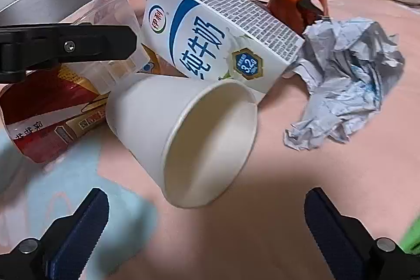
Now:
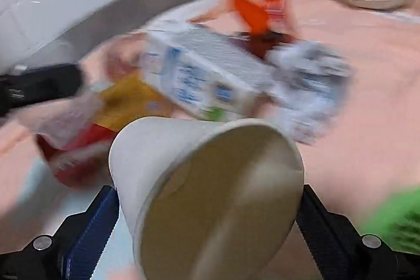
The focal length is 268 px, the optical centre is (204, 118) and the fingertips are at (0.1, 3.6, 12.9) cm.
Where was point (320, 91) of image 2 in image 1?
[362, 80]
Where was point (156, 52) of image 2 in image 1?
[163, 5]
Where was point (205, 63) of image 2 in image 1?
[228, 23]
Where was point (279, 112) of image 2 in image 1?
[309, 99]
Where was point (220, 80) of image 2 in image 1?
[245, 46]
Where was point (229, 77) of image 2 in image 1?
[258, 44]
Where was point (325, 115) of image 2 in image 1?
[367, 109]
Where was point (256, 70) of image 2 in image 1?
[290, 41]
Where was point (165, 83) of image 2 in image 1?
[172, 45]
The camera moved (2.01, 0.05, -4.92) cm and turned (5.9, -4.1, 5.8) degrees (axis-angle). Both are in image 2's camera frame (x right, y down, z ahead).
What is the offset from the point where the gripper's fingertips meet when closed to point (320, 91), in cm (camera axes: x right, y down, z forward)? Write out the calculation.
Same point in image 1: (362, 80)
Lens distortion: too large to triangulate
Depth ≈ 19.8 cm
Right of the camera ≈ 9.2 cm
Down from the camera ≈ -2.1 cm
From the fingertips = (right, down, depth) - fingertips = (9.2, -2.1, 19.8) - (0.1, 3.6, 12.9) = (9.1, -5.7, 6.9) cm
Would closing now pinch that exact spot? no
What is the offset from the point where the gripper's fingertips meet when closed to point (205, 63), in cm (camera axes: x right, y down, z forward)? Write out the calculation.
Same point in image 1: (228, 23)
Lens distortion: small
With the camera's turn undone = (228, 23) rotated by (-5.9, 4.1, -5.8) degrees = (238, 50)
Shift in x = 238 - 205 = 33 px
Pixels from centre = 238 - 204 = 34 px
Depth = (focal length · move right - pixels from centre · move ahead) / shift = (268 · 2.01 - 34 · (-4.92)) / 33 = (538.68 - (-167.28)) / 33 = 705.96 / 33 = 21.4 cm
Right of the camera = (x - centre x) · depth / focal length = (205 - 204) · 21.4 / 268 = 0.1 cm
Down from the camera = (y - centre y) · depth / focal length = (63 - 118) · 21.4 / 268 = -4.4 cm
From the fingertips = (right, down, depth) - fingertips = (0.1, -4.4, 21.4) - (0.1, 3.6, 12.9) = (0.0, -8.0, 8.5) cm
Would closing now pinch that exact spot? no
